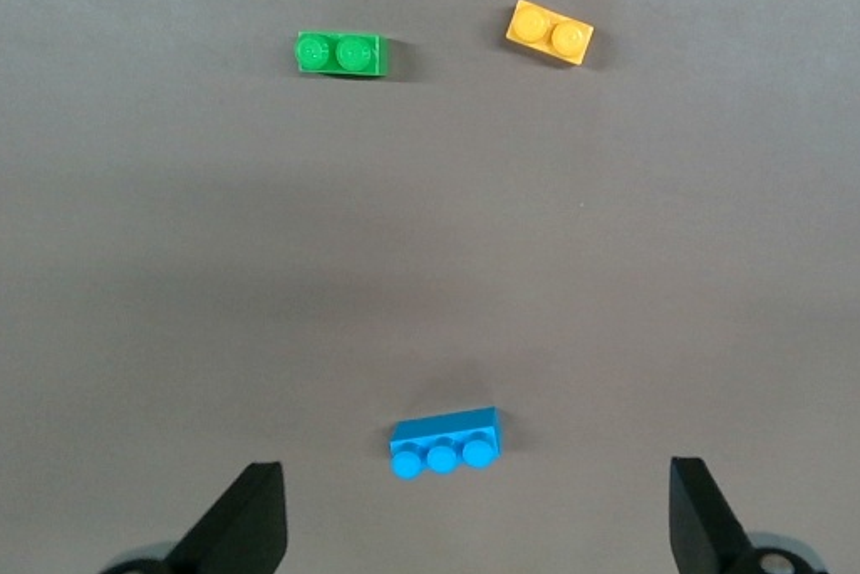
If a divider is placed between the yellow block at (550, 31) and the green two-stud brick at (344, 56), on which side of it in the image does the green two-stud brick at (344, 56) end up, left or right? Left.
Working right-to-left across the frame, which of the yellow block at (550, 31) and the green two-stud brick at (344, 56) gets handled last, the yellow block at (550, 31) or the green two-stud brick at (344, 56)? The green two-stud brick.
